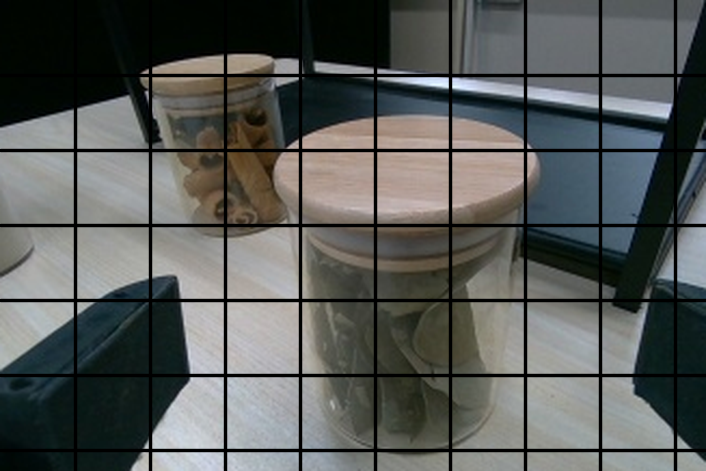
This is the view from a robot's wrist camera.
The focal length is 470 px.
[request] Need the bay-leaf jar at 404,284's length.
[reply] Best guess, 103 millimeters.
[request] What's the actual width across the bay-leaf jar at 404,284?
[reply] Close to 57 millimeters.
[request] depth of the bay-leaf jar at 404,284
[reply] Maybe 111 millimeters.
